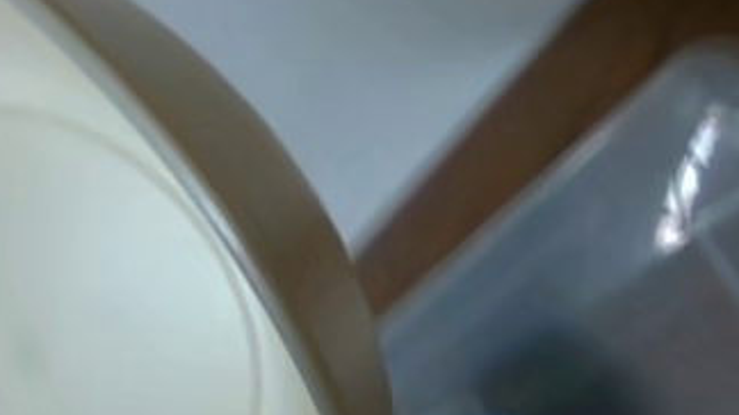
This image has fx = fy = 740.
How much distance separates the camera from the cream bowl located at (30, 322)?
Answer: About 0.13 m.
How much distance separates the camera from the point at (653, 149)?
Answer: About 0.46 m.
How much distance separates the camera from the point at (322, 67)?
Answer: About 0.50 m.
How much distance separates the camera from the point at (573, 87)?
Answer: About 0.52 m.
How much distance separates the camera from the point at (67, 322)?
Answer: About 0.13 m.
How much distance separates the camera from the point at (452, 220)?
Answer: About 0.58 m.
